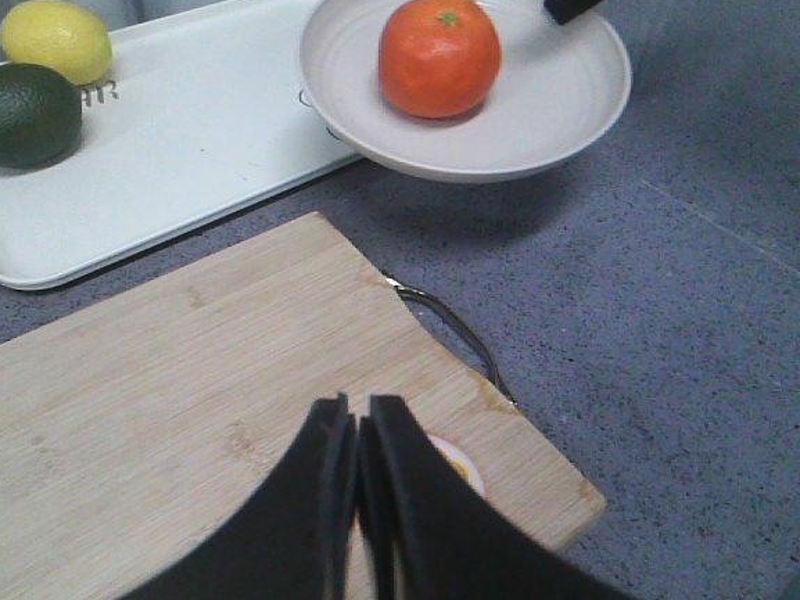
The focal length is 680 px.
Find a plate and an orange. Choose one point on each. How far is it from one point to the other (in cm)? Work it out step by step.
Plate: at (560, 89), depth ~ 42.0 cm
Orange: at (441, 45), depth ~ 37.4 cm
Gap in the image plane ~ 8.0 cm
Depth gap = 42.0 - 37.4 = 4.6 cm
Straight-line distance = sqrt(gap in the image plane**2 + depth gap**2) = sqrt(8.0**2 + 4.6**2) = 9.2 cm
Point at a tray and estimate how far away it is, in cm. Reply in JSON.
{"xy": [200, 130], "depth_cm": 51.0}
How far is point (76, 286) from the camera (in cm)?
40.6
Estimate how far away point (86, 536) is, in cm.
28.7
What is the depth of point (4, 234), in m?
0.430
